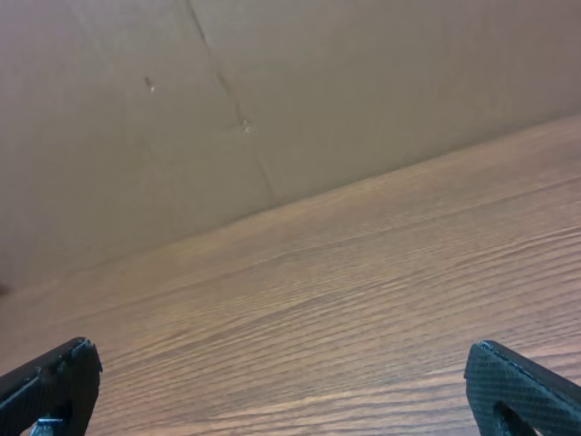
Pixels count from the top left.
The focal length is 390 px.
Given 70 cm, is pixel 505,316 nearer the camera than that? Reply YES or NO.
YES
Estimate the depth separation of pixel 97,86 relative to pixel 415,275. Use a full sentence.
From the viewpoint, pixel 97,86 is farther than pixel 415,275 by approximately 17.2 cm.
Q: distance between pixel 30,264 and pixel 415,275? Use a full sentence.
In the real scene, pixel 30,264 and pixel 415,275 are separated by 69.7 cm, point to point.
Could you estimate how far pixel 403,150 is from the camera? Use a full sentence.
The camera is separated from pixel 403,150 by 60.5 cm.
Let me know the depth of pixel 287,84. Use a full sentence.
The z-distance from the camera to pixel 287,84 is 55.7 cm.
Which has more distance from the camera: pixel 125,300 or pixel 30,264? Use a full sentence.
Ranking pixel 30,264 and pixel 125,300 by depth, the farther comes out as pixel 30,264.
Can you measure pixel 505,316 to pixel 97,86? Use a full sentence.
The real-world distance between pixel 505,316 and pixel 97,86 is approximately 57.8 cm.
